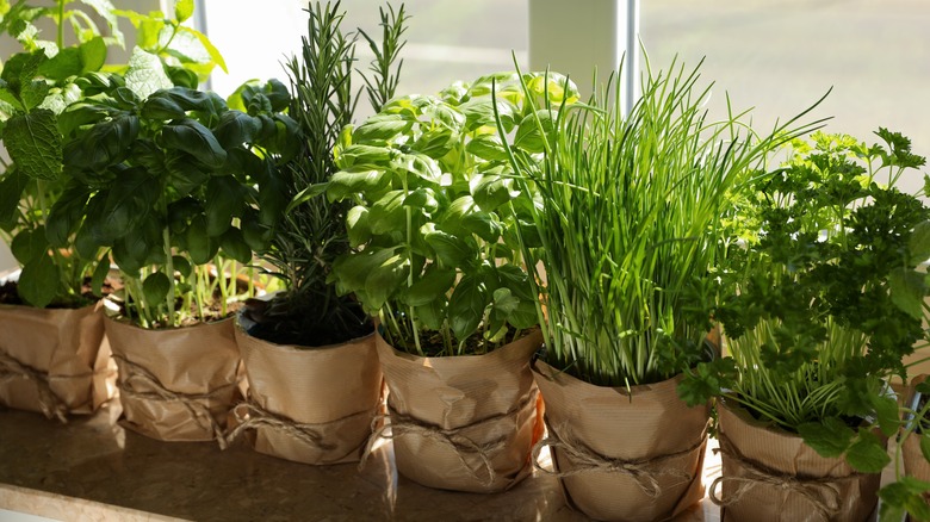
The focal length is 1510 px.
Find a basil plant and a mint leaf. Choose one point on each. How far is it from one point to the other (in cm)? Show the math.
Basil plant: pixel (442, 216), depth ≈ 106.8 cm
Mint leaf: pixel (826, 436), depth ≈ 97.3 cm
Offset across the image ≈ 28.8 cm
Depth offset = 106.8 - 97.3 = 9.5 cm
Total distance = sqrt(offset across the image^2 + depth offset^2) = sqrt(28.8^2 + 9.5^2) = 30.3 cm
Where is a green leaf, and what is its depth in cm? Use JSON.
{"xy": [128, 203], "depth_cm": 112.2}
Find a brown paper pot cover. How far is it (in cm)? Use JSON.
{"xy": [464, 416], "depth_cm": 113.1}
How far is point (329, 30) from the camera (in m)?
1.174
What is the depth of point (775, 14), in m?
1.256
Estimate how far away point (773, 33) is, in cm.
126.5
